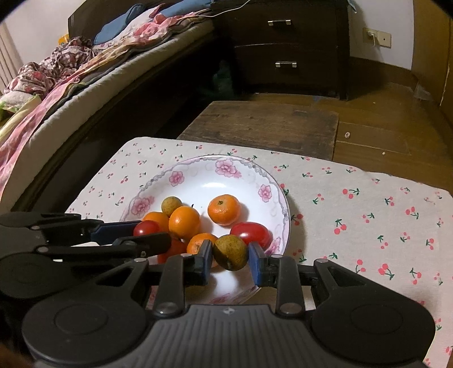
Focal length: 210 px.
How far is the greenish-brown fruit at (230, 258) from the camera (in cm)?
14.2
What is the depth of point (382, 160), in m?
0.551
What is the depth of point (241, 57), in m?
0.810
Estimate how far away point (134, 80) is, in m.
0.465
